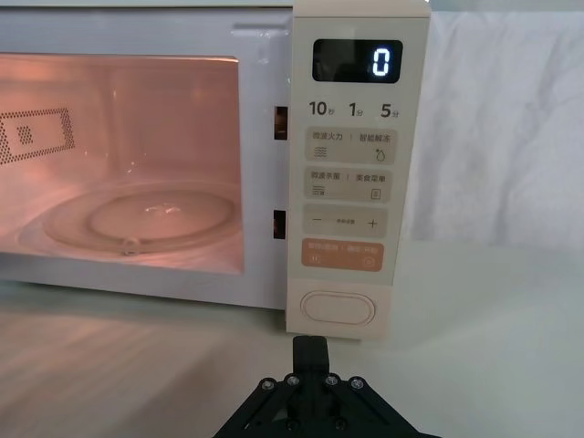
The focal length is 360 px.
Looking at the spot at [125, 215] and the spot at [564, 340], the one further back is the spot at [125, 215].
Looking at the spot at [544, 327] and the spot at [385, 196], the one further back is the spot at [544, 327].
Looking at the spot at [167, 188] and the spot at [334, 25], the one further back is the spot at [167, 188].
The estimated depth of the spot at [250, 204] from the camera is 0.261 m.
In the real scene, the spot at [544, 327] and the spot at [167, 188] are separated by 0.492 m, point to point.
